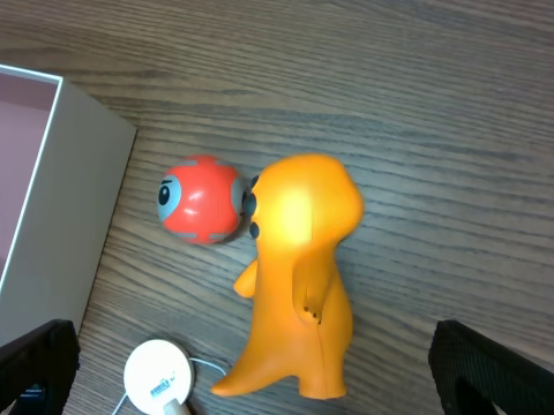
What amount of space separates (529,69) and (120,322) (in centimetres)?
34.2

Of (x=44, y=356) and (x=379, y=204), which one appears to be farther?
(x=379, y=204)

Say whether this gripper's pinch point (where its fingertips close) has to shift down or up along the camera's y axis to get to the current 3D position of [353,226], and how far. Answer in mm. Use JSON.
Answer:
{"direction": "up", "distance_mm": 23}

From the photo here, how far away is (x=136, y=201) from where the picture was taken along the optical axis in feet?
0.931

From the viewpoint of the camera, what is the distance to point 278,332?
205 mm

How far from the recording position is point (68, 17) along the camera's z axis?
0.310 metres

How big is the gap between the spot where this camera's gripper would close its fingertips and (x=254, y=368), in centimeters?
13.0

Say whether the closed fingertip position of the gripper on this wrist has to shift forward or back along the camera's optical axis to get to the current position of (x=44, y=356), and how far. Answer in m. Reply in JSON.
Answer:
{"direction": "back", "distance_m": 0.017}

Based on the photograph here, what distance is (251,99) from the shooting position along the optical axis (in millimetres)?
285

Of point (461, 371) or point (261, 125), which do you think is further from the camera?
point (261, 125)

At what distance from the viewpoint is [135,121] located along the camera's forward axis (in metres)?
0.293

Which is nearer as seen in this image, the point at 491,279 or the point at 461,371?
the point at 461,371

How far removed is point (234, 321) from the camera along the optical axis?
266 millimetres

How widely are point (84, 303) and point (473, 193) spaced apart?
291 mm

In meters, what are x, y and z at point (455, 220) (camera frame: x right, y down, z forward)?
(0.119, 0.009, 0.260)

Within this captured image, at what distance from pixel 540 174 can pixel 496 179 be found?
1.06 inches

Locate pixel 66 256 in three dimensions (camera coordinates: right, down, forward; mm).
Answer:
(-142, 33, 241)

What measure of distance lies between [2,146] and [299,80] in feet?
0.832

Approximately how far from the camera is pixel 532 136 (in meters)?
0.262

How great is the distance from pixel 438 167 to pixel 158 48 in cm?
23.3

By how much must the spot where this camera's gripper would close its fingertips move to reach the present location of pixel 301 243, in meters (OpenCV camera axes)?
(0.021, -0.015, 0.112)

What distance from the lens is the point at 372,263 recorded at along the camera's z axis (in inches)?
10.31

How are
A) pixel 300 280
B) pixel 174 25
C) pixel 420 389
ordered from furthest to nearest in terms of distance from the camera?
pixel 174 25, pixel 420 389, pixel 300 280

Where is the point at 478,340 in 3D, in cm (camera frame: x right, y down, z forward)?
(4.2, 2.8, 8.1)

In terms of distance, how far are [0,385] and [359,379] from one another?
23.1cm

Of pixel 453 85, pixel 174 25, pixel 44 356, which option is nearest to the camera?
pixel 44 356

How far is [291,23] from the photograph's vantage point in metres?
0.289
